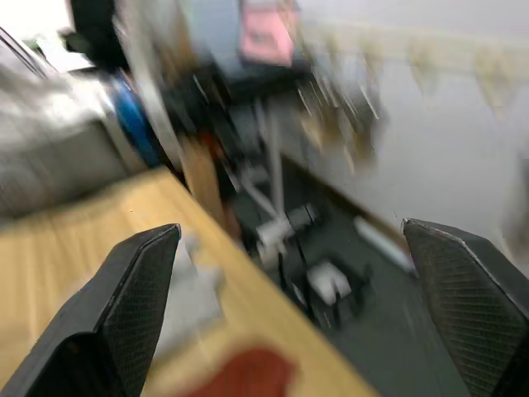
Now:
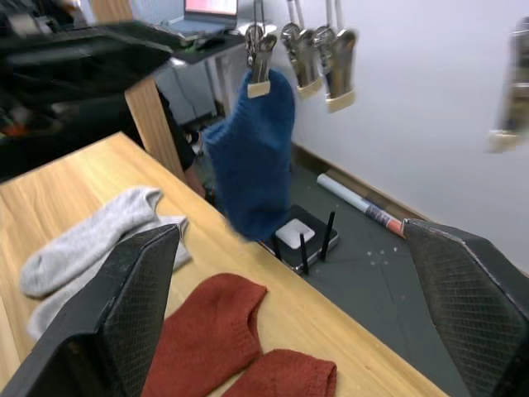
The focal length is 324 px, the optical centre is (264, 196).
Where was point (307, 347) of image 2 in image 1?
out of view
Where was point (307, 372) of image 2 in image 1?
out of view
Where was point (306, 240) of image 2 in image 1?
[340, 291]
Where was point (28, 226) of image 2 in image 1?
[73, 260]
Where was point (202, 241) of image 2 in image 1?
[237, 300]
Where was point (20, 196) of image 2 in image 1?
[70, 228]
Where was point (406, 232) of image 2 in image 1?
on the gripper
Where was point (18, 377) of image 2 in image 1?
on the gripper
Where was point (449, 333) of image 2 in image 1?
on the gripper
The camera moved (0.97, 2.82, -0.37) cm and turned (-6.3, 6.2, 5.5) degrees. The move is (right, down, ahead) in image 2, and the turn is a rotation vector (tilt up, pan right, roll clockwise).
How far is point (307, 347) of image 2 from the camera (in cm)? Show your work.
Match in image 1: out of view, so can't triangulate
Estimated depth ~ 27.1 cm
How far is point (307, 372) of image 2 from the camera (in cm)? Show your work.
Match in image 1: out of view, so can't triangulate
Estimated depth ~ 25.1 cm
